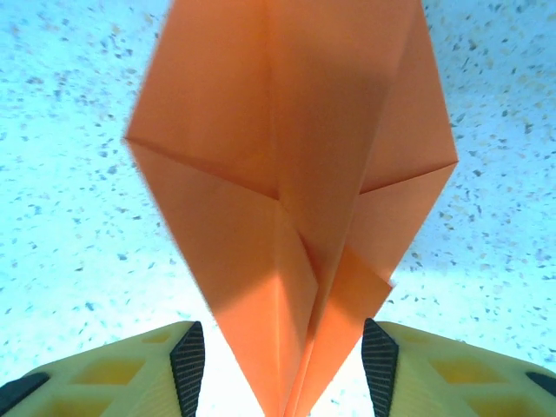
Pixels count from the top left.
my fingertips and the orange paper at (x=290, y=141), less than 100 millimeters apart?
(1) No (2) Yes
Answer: 2
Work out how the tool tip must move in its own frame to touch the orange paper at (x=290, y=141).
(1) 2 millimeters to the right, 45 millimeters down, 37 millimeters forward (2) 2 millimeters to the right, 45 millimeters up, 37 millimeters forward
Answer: 2
